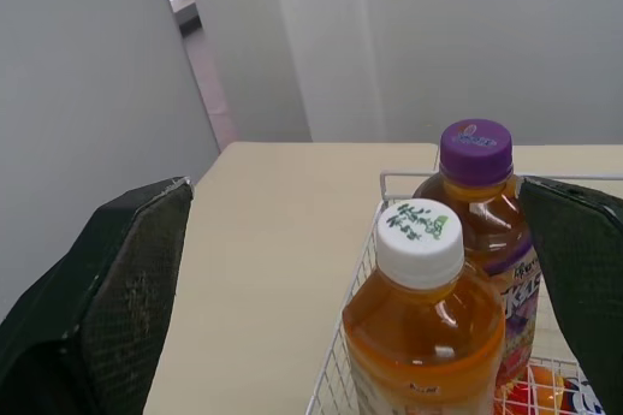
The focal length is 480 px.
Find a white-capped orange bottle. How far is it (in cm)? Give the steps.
Location: (425, 319)
Edges: (343, 316), (503, 316)
Size in the image = 503 - 343 = 160 px
True size: about 5.8 cm
Depth = focal length * true size / size in the image = 480 * 5.8 / 160 = 17.4 cm
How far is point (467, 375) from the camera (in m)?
0.159
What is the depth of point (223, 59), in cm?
96.6
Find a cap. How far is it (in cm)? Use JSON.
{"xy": [419, 242], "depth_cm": 16.1}
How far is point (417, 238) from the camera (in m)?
0.163
